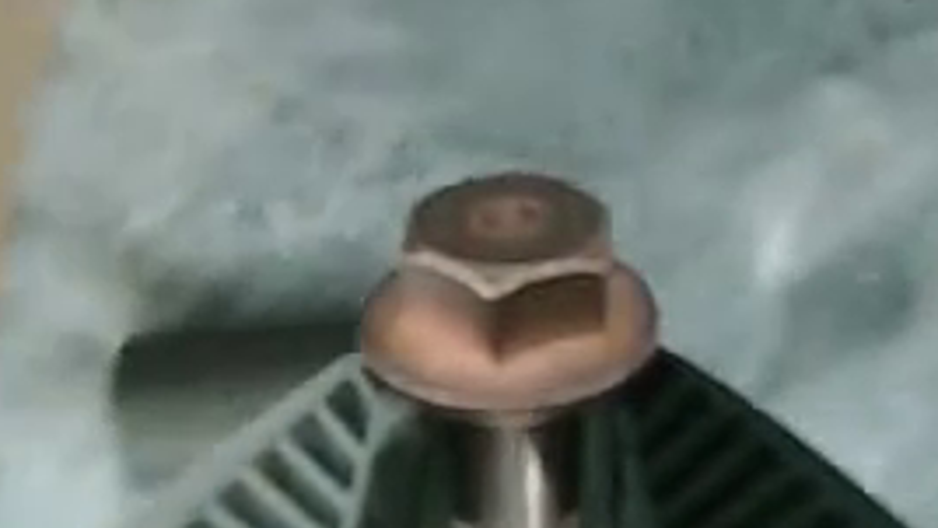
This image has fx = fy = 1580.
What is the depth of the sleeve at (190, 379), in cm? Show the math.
True size ≈ 2.4 cm
Edges: (119, 428), (300, 304)
Size in the image = sqrt((300 - 119)^2 + (428 - 304)^2) = 219 px
Distance = focal length * true size / size in the image = 1580 * 2.4 / 219 = 17.3 cm
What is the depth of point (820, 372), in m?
0.185
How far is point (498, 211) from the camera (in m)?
0.118
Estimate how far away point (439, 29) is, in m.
0.171
